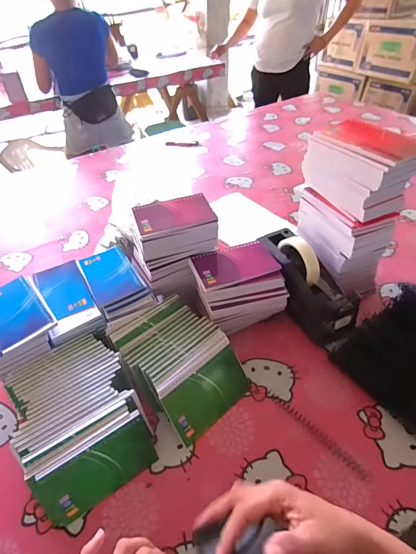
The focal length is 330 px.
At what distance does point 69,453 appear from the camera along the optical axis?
38.7cm

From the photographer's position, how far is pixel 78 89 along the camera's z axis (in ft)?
5.197

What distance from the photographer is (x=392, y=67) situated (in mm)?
2020

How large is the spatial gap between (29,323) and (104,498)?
25.5cm

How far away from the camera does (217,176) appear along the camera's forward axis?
0.986 meters

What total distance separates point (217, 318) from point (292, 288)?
0.462 ft

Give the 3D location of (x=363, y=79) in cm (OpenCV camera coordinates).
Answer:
(99.9, -130.2, 218.4)

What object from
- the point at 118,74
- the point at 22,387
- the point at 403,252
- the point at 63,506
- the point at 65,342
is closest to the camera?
the point at 63,506

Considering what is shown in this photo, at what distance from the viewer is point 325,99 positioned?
143.0 cm

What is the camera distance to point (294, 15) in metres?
1.819

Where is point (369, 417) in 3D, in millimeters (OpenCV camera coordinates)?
(218, 192, 499)

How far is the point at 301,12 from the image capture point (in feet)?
5.936

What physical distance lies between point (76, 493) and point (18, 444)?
0.300ft

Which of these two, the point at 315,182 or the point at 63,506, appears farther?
the point at 315,182

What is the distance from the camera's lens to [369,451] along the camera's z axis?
0.471 metres

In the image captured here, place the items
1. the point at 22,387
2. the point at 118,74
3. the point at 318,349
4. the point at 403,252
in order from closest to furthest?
the point at 22,387, the point at 318,349, the point at 403,252, the point at 118,74

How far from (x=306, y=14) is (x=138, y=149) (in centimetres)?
148.3

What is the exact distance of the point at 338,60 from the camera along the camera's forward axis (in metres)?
2.253

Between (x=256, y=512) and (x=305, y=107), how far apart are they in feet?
4.788

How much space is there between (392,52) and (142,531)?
2538 mm

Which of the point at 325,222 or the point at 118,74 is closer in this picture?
the point at 325,222

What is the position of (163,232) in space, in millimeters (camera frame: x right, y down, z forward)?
(-75, -74, 524)

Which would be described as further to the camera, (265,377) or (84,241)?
(84,241)
